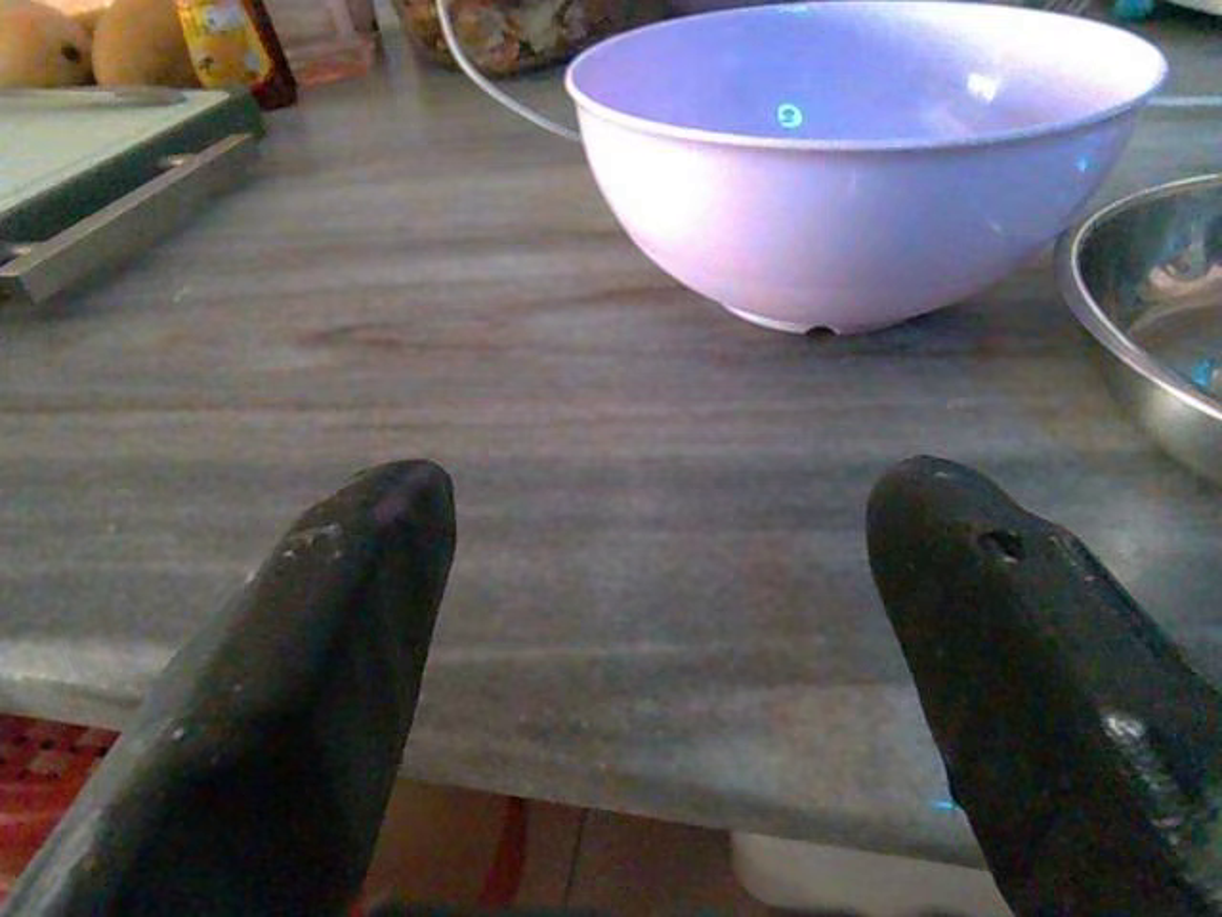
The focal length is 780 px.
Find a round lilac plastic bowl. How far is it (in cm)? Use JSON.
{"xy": [860, 161], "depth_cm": 14.3}
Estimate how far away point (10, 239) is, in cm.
26.0
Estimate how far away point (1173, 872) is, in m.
0.052
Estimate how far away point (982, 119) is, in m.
0.220
